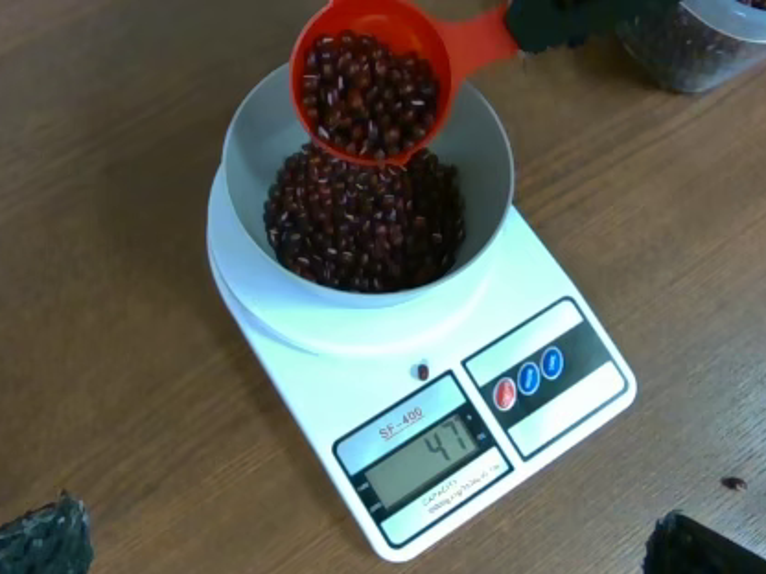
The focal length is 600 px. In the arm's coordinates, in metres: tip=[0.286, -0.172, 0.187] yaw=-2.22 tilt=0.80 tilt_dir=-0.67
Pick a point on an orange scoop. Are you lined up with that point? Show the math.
Orange scoop: pixel (369, 83)
Where the gripper would land if lowered vertically: (361, 545)
Gap right in the image ≈ -0.002 m
Gap up in the image ≈ 0.159 m
Image right, in the arm's axes = (cos(yaw), sin(yaw)) = (cos(-2.22), sin(-2.22)) = (-0.605, -0.797)
Image up, in the arm's axes = (-sin(yaw), cos(yaw)) = (0.797, -0.605)
Move = gap right × image right + gap up × image up = -0.002 × (-0.605, -0.797) + 0.159 × (0.797, -0.605) = (0.128, -0.095) m
New position = tip + move = (0.286, -0.172) + (0.128, -0.095) = (0.414, -0.267) m
Distance to move = √(0.128² + (-0.095)²) = 0.159 m
Lined up (within 0.02 m)? 0.159 ≥ 0.02, so no
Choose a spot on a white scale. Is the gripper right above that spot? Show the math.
White scale: pixel (564, 398)
Where the gripper would land if lowered vertically: (361, 545)
Gap right in the image ≈ 0.097 m
Gap up in the image ≈ 0.069 m
Image right, in the arm's axes = (cos(yaw), sin(yaw)) = (cos(-2.22), sin(-2.22)) = (-0.605, -0.797)
Image up, in the arm's axes = (-sin(yaw), cos(yaw)) = (0.797, -0.605)
Move = gap right × image right + gap up × image up = 0.097 × (-0.605, -0.797) + 0.069 × (0.797, -0.605) = (-0.004, -0.119) m
New position = tip + move = (0.286, -0.172) + (-0.004, -0.119) = (0.282, -0.291) m
Distance to move = √((-0.004)² + (-0.119)²) = 0.119 m
Lined up (within 0.02 m)? 0.119 ≥ 0.02, so no
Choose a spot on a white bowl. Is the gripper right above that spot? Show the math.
White bowl: pixel (481, 166)
Where the gripper would land if lowered vertically: (361, 545)
Gap right in the image ≈ 0.050 m
Gap up in the image ≈ 0.161 m
Image right, in the arm's axes = (cos(yaw), sin(yaw)) = (cos(-2.22), sin(-2.22)) = (-0.605, -0.797)
Image up, in the arm's axes = (-sin(yaw), cos(yaw)) = (0.797, -0.605)
Move = gap right × image right + gap up × image up = 0.050 × (-0.605, -0.797) + 0.161 × (0.797, -0.605) = (0.098, -0.137) m
New position = tip + move = (0.286, -0.172) + (0.098, -0.137) = (0.384, -0.309) m
Distance to move = √(0.098² + (-0.137)²) = 0.168 m
Lined up (within 0.02 m)? 0.168 ≥ 0.02, so no
